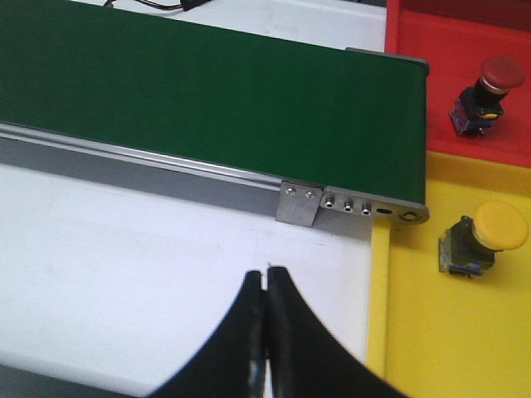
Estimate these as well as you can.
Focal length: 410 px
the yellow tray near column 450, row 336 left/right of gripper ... right
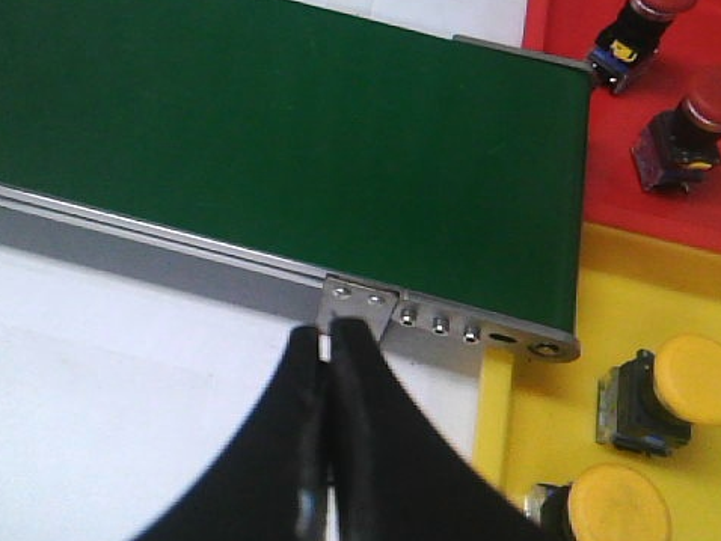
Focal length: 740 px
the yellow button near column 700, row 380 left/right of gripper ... right
